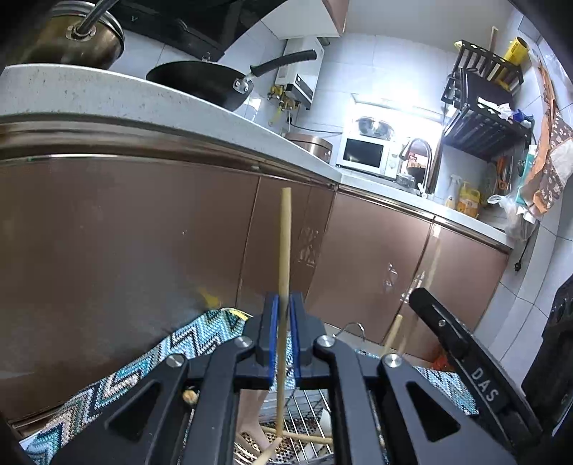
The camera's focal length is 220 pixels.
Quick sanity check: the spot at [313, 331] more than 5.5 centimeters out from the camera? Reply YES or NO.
YES.

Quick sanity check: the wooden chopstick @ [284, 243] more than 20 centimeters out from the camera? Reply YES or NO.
NO.

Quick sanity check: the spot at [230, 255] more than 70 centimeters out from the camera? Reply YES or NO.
NO.

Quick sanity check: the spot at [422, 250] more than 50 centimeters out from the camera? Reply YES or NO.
YES.

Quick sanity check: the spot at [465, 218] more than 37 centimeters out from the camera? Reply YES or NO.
YES.

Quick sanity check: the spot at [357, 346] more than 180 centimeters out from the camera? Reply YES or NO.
NO.

